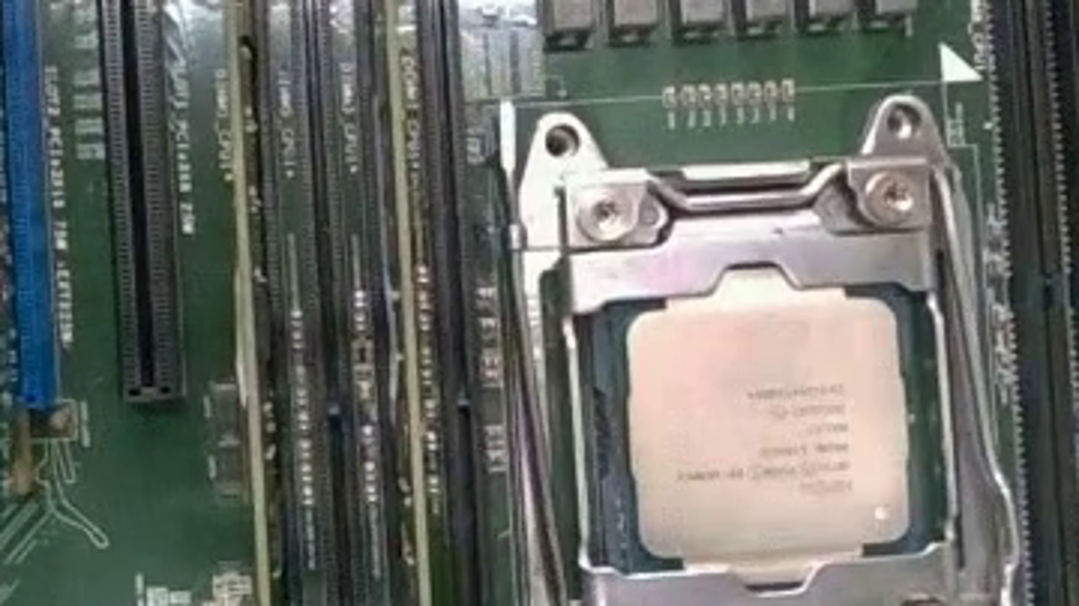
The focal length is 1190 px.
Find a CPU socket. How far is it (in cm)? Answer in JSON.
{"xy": [765, 496], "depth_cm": 18.5}
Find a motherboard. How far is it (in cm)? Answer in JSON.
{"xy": [250, 172], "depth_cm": 19.0}
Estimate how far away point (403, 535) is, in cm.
18.9
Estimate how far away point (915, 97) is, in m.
0.19
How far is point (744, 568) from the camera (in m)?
0.19
